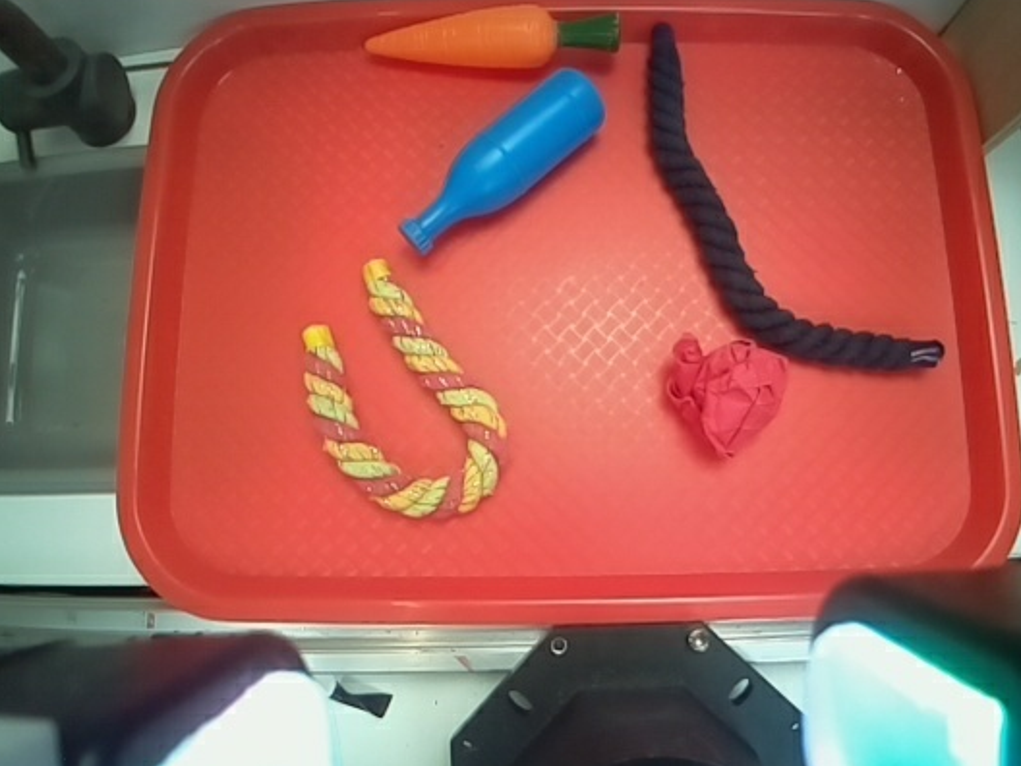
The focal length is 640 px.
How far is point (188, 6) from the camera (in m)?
0.309
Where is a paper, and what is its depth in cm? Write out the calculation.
Pixel: (729, 395)
Edges: (681, 339), (767, 426)
Apparent size = sqrt((767 - 681)**2 + (426 - 339)**2) = 122 px
Real size ~ 5.3 cm
Depth = focal length * real size / apparent size = 640 * 5.3 / 122 = 27.8 cm
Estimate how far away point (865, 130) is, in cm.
32.5
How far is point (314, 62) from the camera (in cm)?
32.0
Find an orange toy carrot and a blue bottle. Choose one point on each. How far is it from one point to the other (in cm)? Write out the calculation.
Orange toy carrot: pixel (488, 35), depth ~ 30.8 cm
Blue bottle: pixel (505, 159), depth ~ 29.1 cm
Difference in the image plane ~ 7.1 cm
Depth difference = 30.8 - 29.1 = 1.7 cm
Total distance = sqrt(difference in the image plane**2 + depth difference**2) = sqrt(7.1**2 + 1.7**2) = 7.3 cm
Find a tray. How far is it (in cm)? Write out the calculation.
Pixel: (238, 171)
Edges: (132, 310), (1002, 310)
Apparent size = 1002 - 132 = 870 px
Real size ~ 41.7 cm
Depth = focal length * real size / apparent size = 640 * 41.7 / 870 = 30.7 cm
